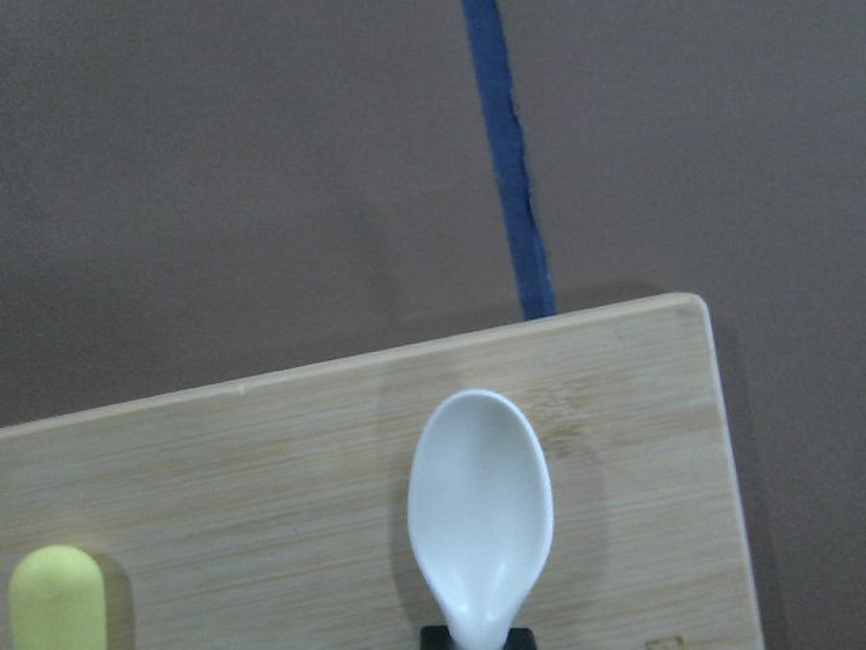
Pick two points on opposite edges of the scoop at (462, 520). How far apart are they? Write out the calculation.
Physical span ≈ 3.4 cm
Endpoints: (407, 520), (552, 520)
Apparent span = 552 - 407 = 145 px
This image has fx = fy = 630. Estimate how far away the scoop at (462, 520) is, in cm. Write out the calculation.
Distance = focal length × physical span / apparent span = 630 × 3.4 / 145 = 14.8 cm
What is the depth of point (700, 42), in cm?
17.3
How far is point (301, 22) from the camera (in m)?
0.171
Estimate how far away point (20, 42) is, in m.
0.170
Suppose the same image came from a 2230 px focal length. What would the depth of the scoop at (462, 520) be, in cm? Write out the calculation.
Distance = focal length × physical span / apparent span = 2230 × 3.4 / 145 = 52.3 cm
